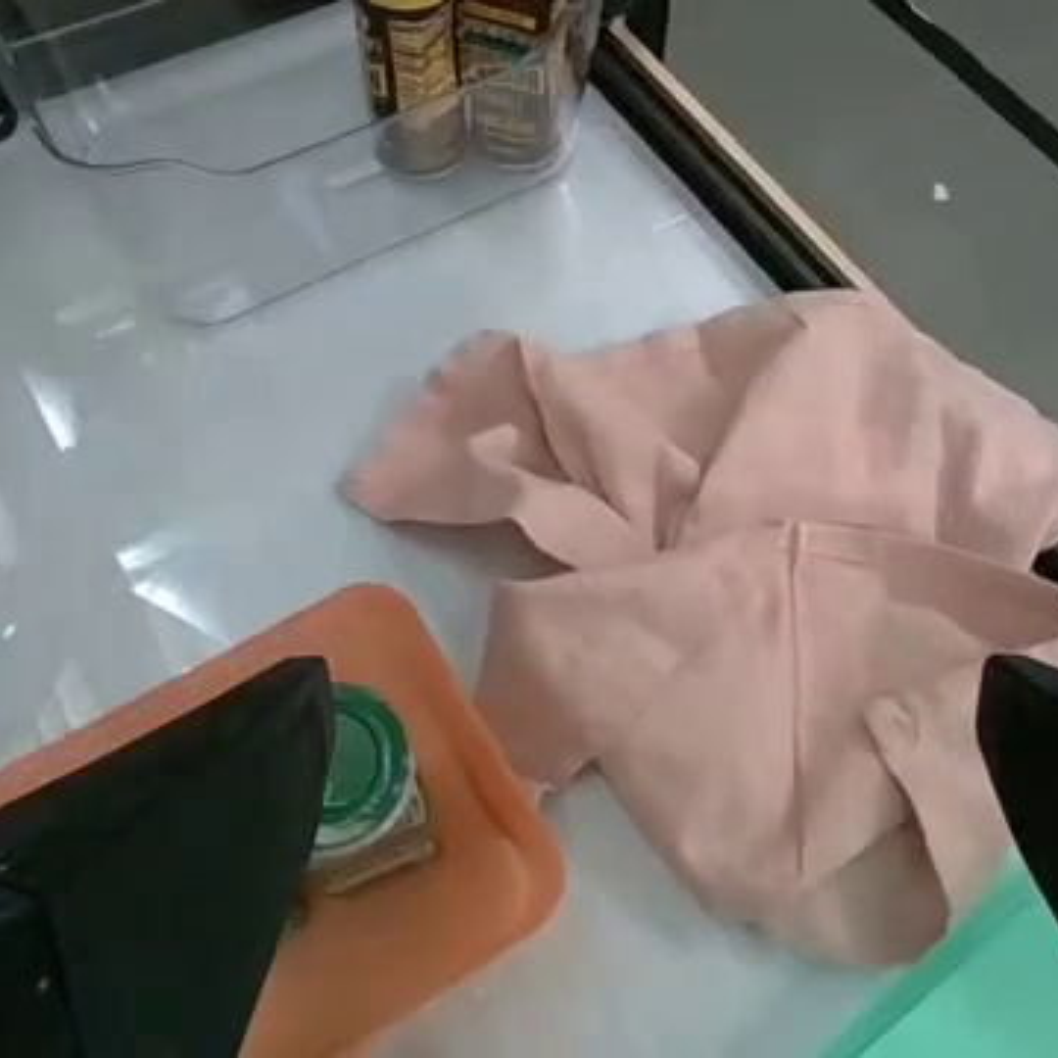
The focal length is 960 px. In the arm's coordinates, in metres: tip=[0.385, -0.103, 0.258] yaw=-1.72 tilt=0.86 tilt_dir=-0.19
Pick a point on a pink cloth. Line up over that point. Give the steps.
Pink cloth: pixel (797, 589)
Going straight down, the gripper lands at: (573, 939)
Gap right in the image ≈ 0.091 m
Gap up in the image ≈ 0.133 m
Image right, in the arm's axes = (cos(yaw), sin(yaw)) = (cos(-1.72), sin(-1.72)) = (-0.149, -0.989)
Image up, in the arm's axes = (-sin(yaw), cos(yaw)) = (0.989, -0.149)
Move = gap right · image right + gap up · image up = 0.091 · (-0.149, -0.989) + 0.133 · (0.989, -0.149) = (0.118, -0.110) m
New position = tip + move = (0.385, -0.103) + (0.118, -0.110) = (0.503, -0.213) m
Distance to move = √(0.118² + (-0.110)²) = 0.161 m
Lined up before moving (within 0.02 m)? 0.161 ≥ 0.02, so no
